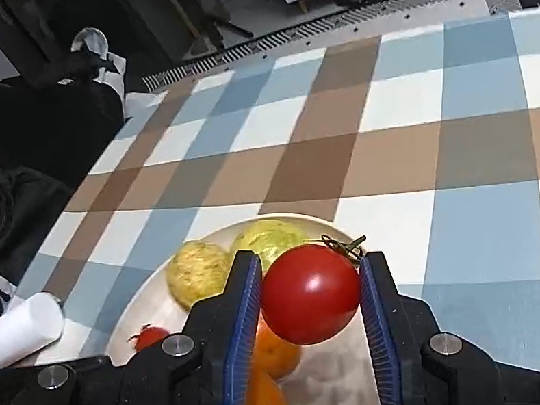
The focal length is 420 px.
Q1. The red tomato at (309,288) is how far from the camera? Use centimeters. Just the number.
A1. 11.6

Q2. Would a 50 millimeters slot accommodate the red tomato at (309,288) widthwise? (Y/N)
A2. Y.

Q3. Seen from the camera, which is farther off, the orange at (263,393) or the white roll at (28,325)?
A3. white roll

